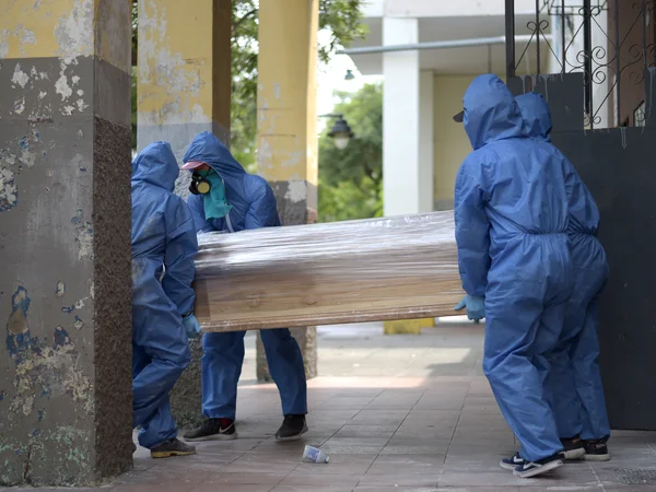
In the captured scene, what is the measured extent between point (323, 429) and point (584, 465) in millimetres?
2277

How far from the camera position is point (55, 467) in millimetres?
5514

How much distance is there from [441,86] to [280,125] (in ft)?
57.8

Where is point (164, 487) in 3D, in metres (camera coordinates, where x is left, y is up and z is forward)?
(0.82, -1.21, 5.62)

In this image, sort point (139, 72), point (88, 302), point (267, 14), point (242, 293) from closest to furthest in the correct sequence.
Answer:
1. point (88, 302)
2. point (242, 293)
3. point (139, 72)
4. point (267, 14)

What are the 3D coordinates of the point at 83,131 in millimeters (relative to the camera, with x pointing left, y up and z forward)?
(1199, 561, 5504)

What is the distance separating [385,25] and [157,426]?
17.8m

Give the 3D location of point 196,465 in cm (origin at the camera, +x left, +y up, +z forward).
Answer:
(75, -124, 635)

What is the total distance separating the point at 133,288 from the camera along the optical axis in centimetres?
632

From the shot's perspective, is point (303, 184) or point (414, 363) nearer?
point (303, 184)

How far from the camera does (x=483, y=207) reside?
6.04 m

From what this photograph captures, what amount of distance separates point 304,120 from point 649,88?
5.55 meters

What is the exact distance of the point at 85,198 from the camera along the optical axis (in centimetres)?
550

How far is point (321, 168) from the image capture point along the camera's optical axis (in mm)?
47281

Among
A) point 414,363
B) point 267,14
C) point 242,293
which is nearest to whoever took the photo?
point 242,293

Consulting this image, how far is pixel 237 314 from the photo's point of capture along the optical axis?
6797 millimetres

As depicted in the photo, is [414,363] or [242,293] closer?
[242,293]

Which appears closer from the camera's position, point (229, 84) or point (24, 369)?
point (24, 369)

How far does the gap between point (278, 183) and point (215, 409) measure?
4.69 m

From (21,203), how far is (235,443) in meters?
2.48

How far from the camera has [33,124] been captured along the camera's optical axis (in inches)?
219

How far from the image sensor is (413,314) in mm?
6511

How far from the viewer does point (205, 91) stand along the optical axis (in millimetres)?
8494
